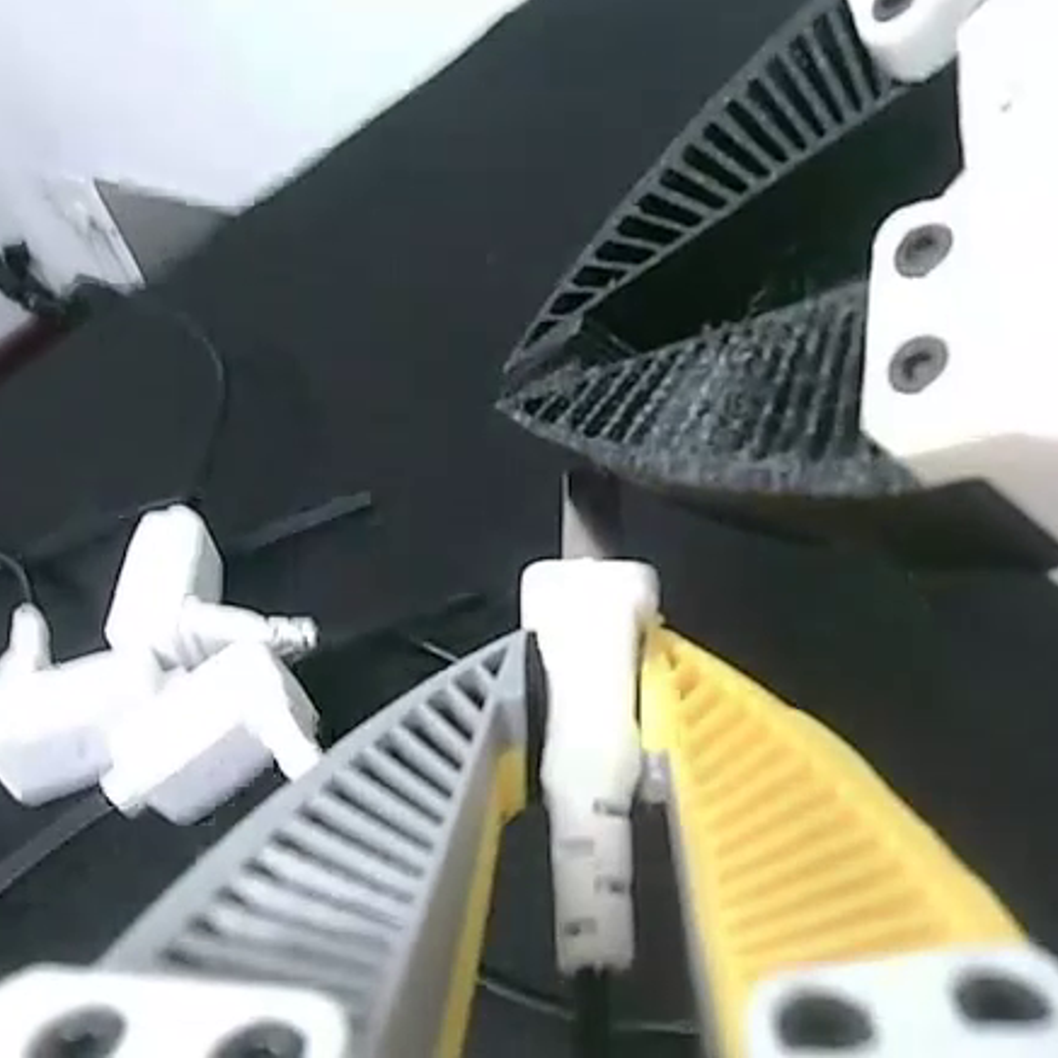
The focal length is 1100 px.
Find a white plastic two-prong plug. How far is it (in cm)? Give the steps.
Pixel: (589, 611)
Edges: (589, 560), (589, 967)
Apparent size = 967 - 560 = 407 px
Physical size ~ 4.0 cm
Distance from the camera = focal length * physical size / apparent size = 1100 * 4.0 / 407 = 10.8 cm
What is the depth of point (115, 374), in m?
0.490
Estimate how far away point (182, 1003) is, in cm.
7.0
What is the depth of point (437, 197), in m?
0.546
